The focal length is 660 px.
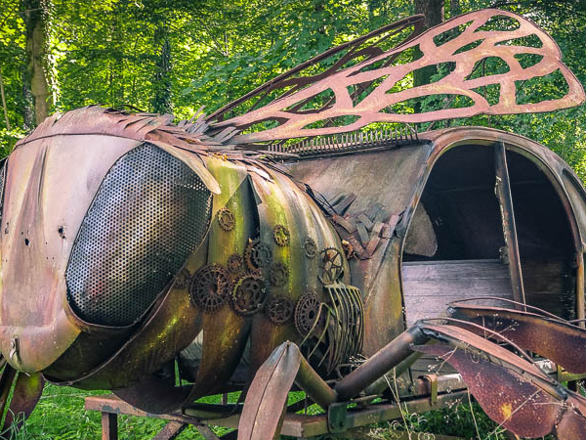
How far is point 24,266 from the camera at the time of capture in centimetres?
259

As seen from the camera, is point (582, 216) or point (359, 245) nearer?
point (359, 245)

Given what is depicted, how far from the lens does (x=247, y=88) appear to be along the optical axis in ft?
35.6

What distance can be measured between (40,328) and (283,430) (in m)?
1.21

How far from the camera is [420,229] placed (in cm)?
510

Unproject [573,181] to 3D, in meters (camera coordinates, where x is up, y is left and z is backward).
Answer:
(0.31, -2.26, -5.26)

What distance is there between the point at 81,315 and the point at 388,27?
8.59 feet

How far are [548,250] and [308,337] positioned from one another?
3.02 metres

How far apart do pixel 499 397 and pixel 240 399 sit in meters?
1.43

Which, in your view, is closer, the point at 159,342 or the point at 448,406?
the point at 159,342

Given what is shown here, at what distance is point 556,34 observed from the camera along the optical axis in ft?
29.2

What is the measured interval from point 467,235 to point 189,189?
360cm

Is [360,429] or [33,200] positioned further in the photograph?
[360,429]

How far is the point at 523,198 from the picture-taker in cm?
540

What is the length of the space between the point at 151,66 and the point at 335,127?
11651 mm

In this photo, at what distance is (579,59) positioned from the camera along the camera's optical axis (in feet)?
28.7

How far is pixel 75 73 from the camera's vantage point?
14.0m

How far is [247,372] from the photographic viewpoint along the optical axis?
3.10 m

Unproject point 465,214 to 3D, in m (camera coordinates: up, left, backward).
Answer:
(0.05, -1.48, -5.63)

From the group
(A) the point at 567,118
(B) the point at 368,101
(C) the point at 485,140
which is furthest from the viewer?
(A) the point at 567,118

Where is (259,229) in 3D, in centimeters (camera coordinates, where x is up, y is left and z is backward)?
(-4, 14, -288)

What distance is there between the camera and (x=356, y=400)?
10.9 ft

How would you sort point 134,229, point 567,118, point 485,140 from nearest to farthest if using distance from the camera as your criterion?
point 134,229, point 485,140, point 567,118
